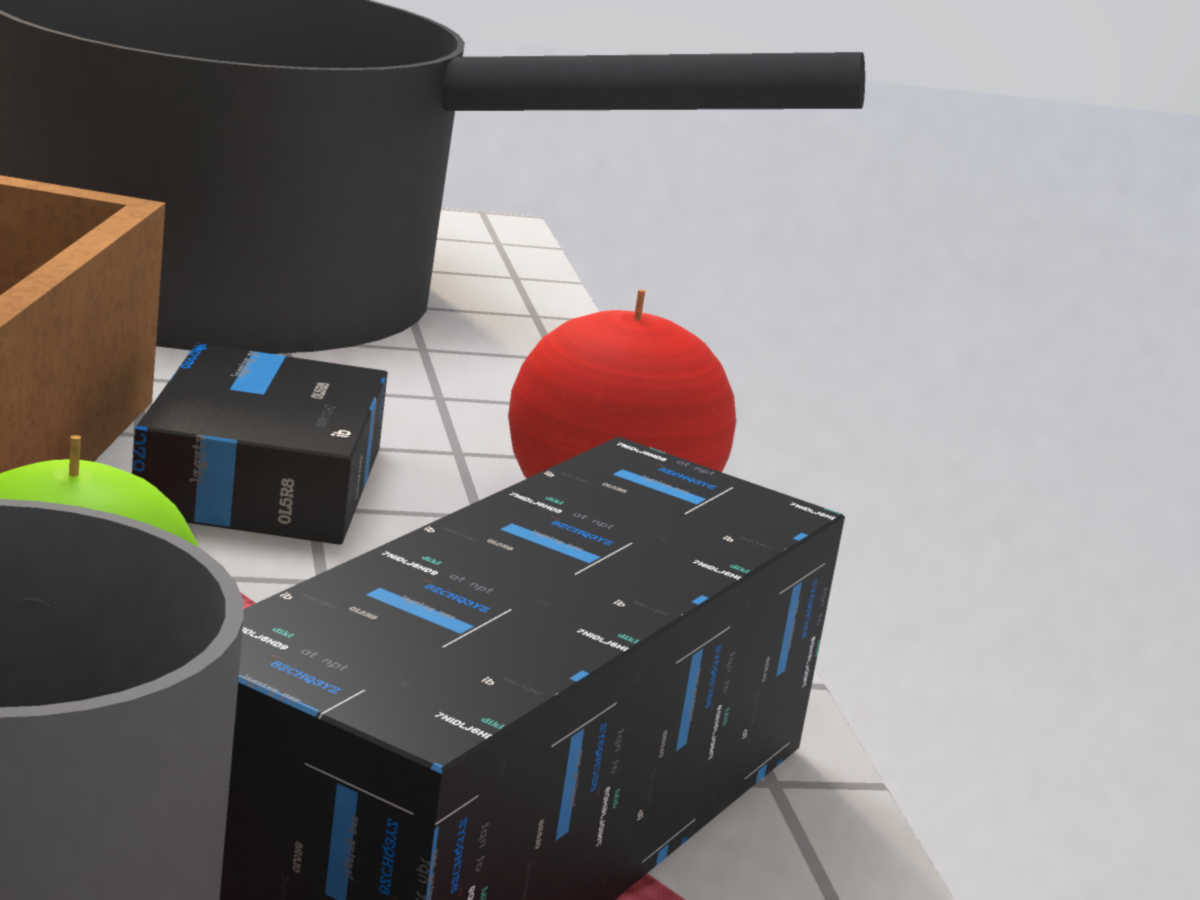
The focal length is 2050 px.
Question: In the actual world, the mug at pixel <129, 752> is how far from point <236, 829> (mm)? Digits only.
Answer: 112

Question: Let me know the depth of the mug at pixel <129, 752>. [mm] Digits only.
Answer: 318

Question: camera distance: the pot at pixel <310, 151> less than point <187, 839>?
Answer: No

Question: Next: the box at pixel <263, 442> or point <1101, 380>, which is closer to the camera?
Answer: box at pixel <263, 442>

Question: Is point <625, 816> or is point <959, 807> the farther one from the camera?
Answer: point <959, 807>

Question: I want to know how far point <236, 829> is from the camera. [mm] Digits only.
Answer: 425

